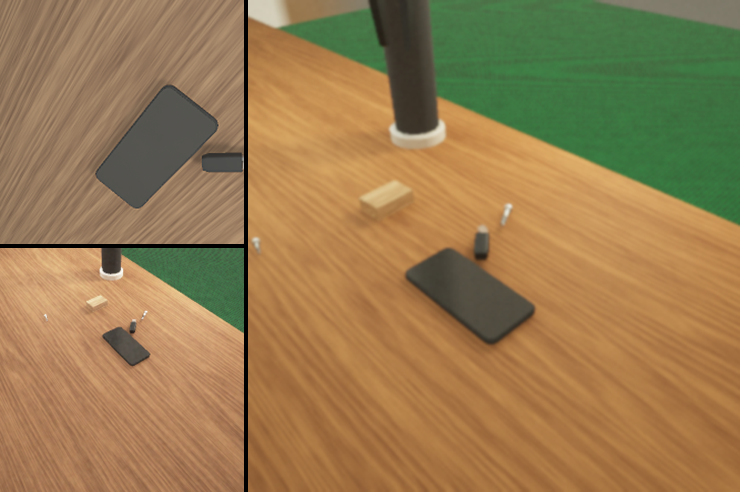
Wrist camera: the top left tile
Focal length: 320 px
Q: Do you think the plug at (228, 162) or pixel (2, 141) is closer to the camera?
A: plug at (228, 162)
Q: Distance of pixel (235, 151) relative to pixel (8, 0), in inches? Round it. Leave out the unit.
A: 11
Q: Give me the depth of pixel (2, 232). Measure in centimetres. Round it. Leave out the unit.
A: 47
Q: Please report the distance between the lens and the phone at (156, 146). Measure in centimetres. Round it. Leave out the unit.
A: 35
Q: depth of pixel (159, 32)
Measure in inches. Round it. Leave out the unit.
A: 13
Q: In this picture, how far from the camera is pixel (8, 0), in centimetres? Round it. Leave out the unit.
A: 36
